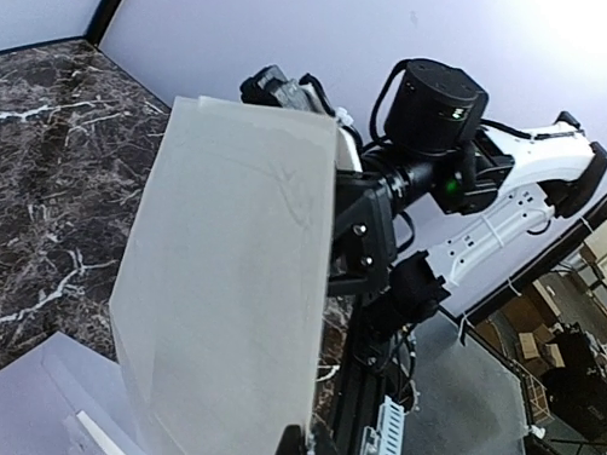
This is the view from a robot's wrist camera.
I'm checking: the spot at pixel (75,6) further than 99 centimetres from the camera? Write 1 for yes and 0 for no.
0
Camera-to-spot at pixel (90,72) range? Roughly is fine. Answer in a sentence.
The distance between the lens and the spot at pixel (90,72) is 62 centimetres.
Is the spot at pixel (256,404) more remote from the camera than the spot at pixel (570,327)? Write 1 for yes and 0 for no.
0
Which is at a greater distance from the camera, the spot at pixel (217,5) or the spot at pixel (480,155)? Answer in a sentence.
Of the pair the spot at pixel (217,5) and the spot at pixel (480,155), the one farther out is the spot at pixel (217,5).
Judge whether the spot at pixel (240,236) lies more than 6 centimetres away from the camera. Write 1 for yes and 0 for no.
1
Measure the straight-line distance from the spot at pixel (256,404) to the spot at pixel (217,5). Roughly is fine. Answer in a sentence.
The spot at pixel (217,5) lies at a distance from the spot at pixel (256,404) of about 75 centimetres.
